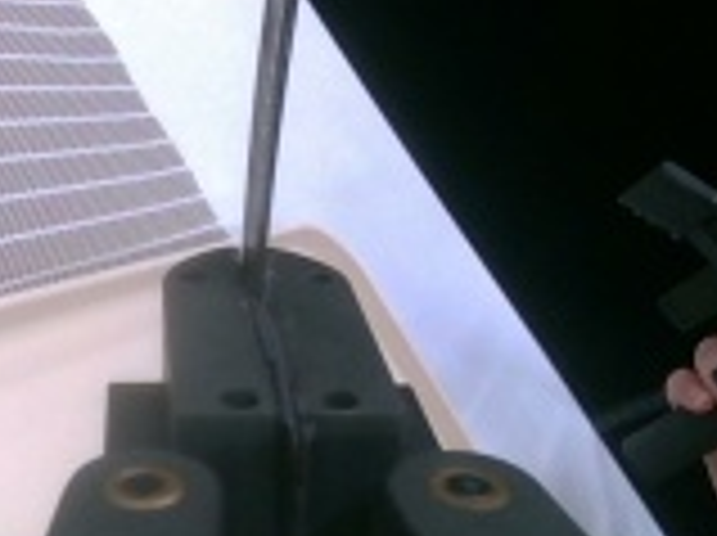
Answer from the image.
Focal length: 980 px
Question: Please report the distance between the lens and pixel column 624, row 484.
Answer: 2.0 ft

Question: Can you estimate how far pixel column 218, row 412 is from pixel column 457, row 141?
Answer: 4.5 ft

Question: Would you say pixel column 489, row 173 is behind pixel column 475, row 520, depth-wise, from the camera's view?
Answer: yes

